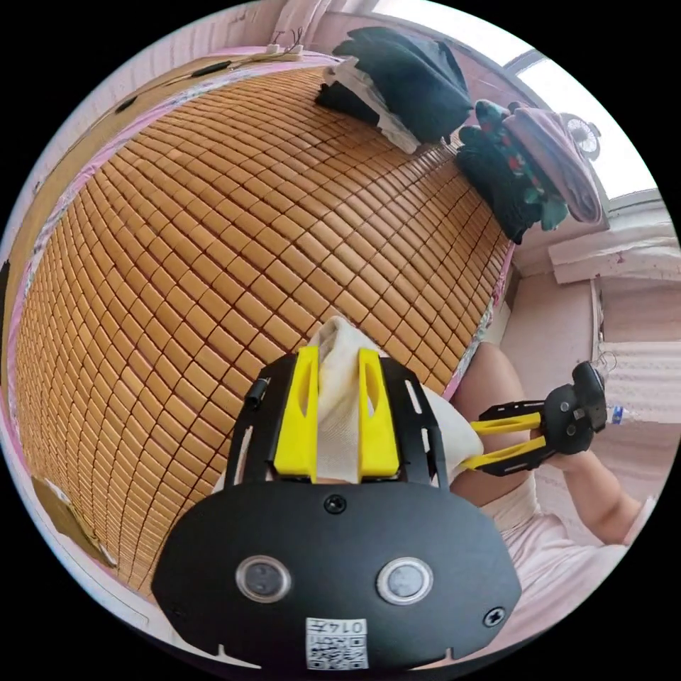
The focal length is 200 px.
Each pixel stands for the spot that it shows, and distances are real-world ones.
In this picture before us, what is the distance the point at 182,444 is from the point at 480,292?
19.84 inches

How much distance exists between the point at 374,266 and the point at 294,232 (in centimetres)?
11.0

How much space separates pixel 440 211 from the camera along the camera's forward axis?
285mm

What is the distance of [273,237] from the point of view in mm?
211

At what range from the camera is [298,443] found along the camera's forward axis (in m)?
0.07

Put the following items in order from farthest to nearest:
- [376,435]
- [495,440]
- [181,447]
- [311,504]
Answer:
[495,440]
[181,447]
[376,435]
[311,504]

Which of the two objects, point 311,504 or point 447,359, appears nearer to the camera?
point 311,504

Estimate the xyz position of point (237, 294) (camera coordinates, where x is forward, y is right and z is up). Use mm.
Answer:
(199, -117, 58)

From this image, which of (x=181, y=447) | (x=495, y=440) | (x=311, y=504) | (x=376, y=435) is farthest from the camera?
(x=495, y=440)

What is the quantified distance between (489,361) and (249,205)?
451 mm

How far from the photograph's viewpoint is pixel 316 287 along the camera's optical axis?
0.733 feet

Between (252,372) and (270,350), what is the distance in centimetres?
3.0

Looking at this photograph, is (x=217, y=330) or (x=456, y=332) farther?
(x=456, y=332)

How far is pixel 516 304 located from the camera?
3.809 feet

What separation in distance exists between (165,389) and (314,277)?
0.719 feet

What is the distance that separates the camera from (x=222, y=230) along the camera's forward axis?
19.5cm

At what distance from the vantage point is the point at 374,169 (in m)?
0.25

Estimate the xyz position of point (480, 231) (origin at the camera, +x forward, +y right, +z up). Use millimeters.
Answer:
(315, 291, 242)

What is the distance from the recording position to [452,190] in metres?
0.30

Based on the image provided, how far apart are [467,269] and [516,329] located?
4.106 feet

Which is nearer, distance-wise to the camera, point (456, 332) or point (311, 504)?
point (311, 504)

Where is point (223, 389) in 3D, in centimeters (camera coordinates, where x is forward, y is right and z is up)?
(19.1, -12.8, -4.5)

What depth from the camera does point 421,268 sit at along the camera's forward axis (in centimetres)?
26.5
